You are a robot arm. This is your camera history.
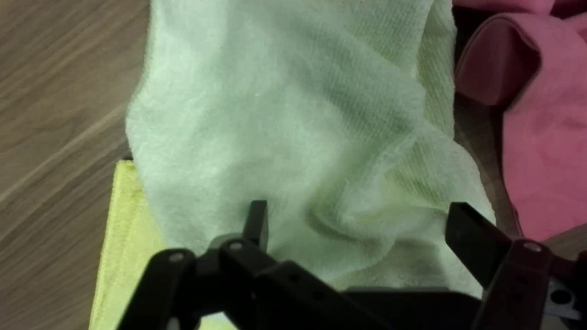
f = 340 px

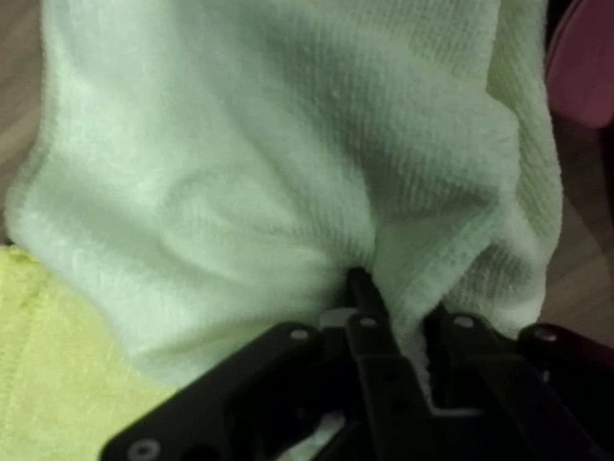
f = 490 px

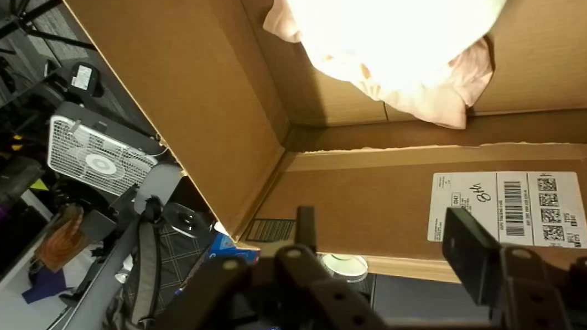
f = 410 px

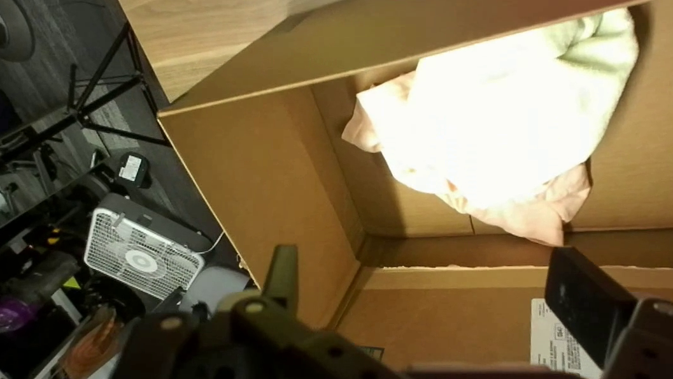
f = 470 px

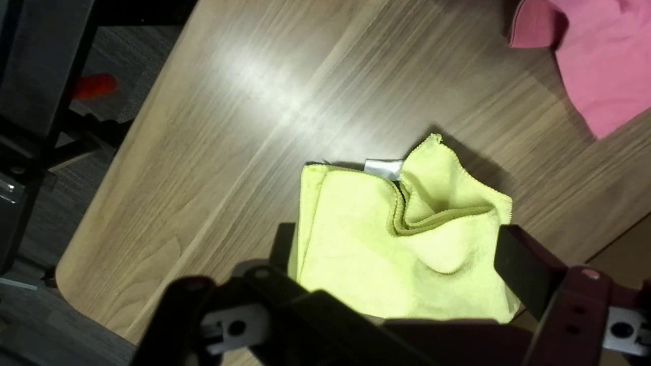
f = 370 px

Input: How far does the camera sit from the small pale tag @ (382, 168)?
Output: Maybe 33.5 cm.
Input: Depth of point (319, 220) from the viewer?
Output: It's about 35.6 cm away.
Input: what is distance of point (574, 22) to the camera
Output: 23.2 cm.
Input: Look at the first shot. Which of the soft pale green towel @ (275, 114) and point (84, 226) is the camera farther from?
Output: Point (84, 226) sits farther back.
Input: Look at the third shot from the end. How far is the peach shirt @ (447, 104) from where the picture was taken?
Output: 55.1 cm, roughly.
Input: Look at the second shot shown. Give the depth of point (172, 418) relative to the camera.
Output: Depth: 9.1 cm.
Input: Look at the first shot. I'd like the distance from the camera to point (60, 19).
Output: Somewhere near 19.8 cm.
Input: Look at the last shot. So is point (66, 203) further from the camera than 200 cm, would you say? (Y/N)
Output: N
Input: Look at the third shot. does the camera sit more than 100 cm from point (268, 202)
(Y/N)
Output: N
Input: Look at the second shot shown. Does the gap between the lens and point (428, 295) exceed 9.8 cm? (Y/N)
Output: Y
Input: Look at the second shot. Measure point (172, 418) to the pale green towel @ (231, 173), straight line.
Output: It's about 8.8 cm.
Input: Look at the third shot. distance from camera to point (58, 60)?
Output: Maybe 193.8 cm.
